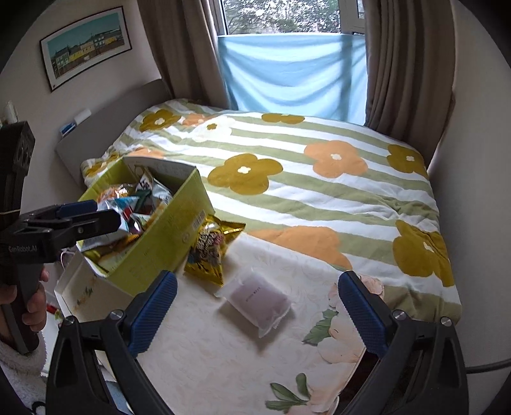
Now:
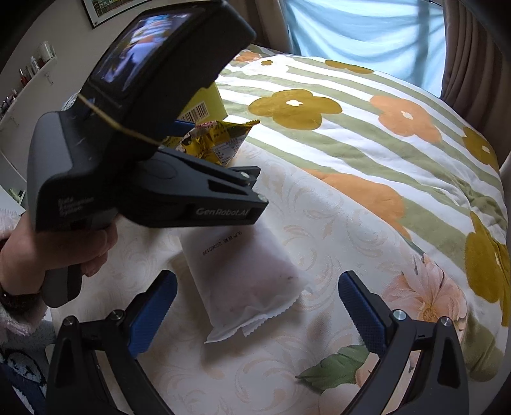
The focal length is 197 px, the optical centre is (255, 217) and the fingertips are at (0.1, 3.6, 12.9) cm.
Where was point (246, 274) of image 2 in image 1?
[267, 302]
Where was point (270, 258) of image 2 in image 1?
[274, 293]
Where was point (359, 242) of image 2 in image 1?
[310, 275]
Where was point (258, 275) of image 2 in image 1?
[273, 301]
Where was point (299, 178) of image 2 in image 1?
[273, 250]
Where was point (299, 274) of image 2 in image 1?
[287, 297]
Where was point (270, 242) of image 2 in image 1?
[272, 287]
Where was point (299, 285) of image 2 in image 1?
[289, 301]
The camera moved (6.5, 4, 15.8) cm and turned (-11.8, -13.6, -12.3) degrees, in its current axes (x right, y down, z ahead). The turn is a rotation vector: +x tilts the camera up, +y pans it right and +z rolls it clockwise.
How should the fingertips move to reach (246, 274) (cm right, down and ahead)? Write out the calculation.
Same point in image 1: (267, 302)
Lens distortion: small
With the camera's turn undone = (267, 302) rotated by (11.8, 13.6, 12.3) degrees = (299, 265)
Parallax in x = 299 − 246 = 53 px
Pixels from centre = 299 − 255 = 44 px
Depth = (focal length × move right − pixels from centre × move ahead) ÷ parallax = (197 × 6.5 − 44 × 15.8) ÷ 53 = (1280.5 − 695.2) ÷ 53 = 585.3 ÷ 53 = 11.0 cm
Right of the camera ≈ -0.6 cm
Down from the camera ≈ 3.3 cm
Offset = (right, down, depth) − fingertips = (-0.6, 3.3, 11.0) − (0.1, 3.6, 12.9) = (-0.7, -0.3, -1.9) cm
Would the fingertips close on that exact spot? yes
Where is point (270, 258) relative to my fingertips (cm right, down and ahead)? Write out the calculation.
Same point in image 1: (274, 293)
Lens distortion: small
With the camera's turn undone = (274, 293) rotated by (11.8, 13.6, 12.3) degrees = (308, 259)
Parallax in x = 308 − 270 = 38 px
Pixels from centre = 308 − 255 = 53 px
Depth = (focal length × move right − pixels from centre × move ahead) ÷ parallax = (197 × 6.5 − 53 × 15.8) ÷ 38 = (1280.5 − 837.4) ÷ 38 = 443.1 ÷ 38 = 11.7 cm
Right of the camera = (x − centre x) × depth ÷ focal length = (270 − 255) × 11.7 ÷ 197 = 0.9 cm
Down from the camera = (y − centre y) × depth ÷ focal length = (258 − 217) × 11.7 ÷ 197 = 2.4 cm
Offset = (right, down, depth) − fingertips = (0.9, 2.4, 11.7) − (0.1, 3.6, 12.9) = (0.8, -1.2, -1.2) cm
Would the fingertips close on that exact spot? maybe
